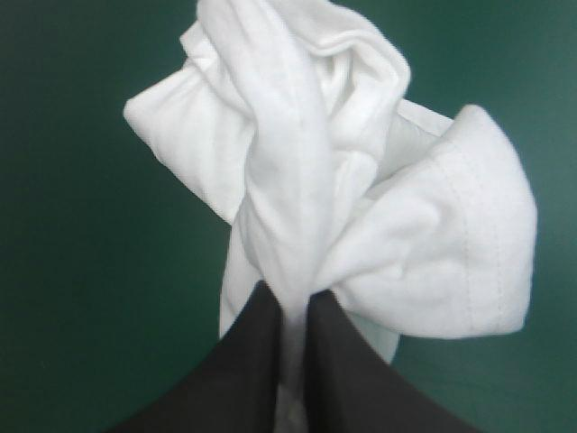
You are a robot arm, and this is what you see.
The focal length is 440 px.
the surface at (500, 124) depth value (inches)	10.1
measured distance the surface at (20, 26) to the surface at (69, 188) (inches)	8.1
line length the surface at (160, 205) to the surface at (141, 363) (inches)	4.7
the surface at (427, 31) z distance from camera (inches)	11.2
distance from camera to the surface at (69, 188) (inches)	15.9
Euclidean the surface at (427, 31)–the surface at (123, 238) (inches)	10.8
farther from viewpoint the surface at (20, 26) vs the surface at (160, 205)	surface at (20, 26)
